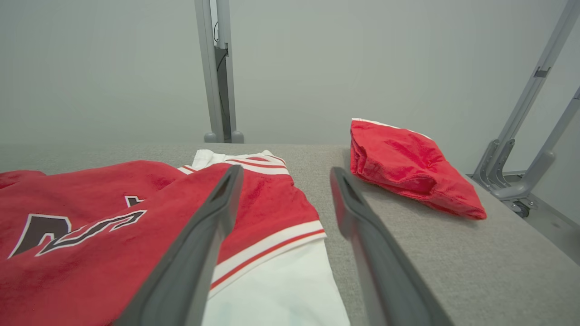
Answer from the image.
### How far off is pixel [73, 227] from whoever took this picture? I need it in centimetres.
19

### Find the depth of pixel [289, 212]. I need it in centimetres.
21

### Checking: how far is pixel [298, 31] from my camera right now? I need it in centimetres.
60

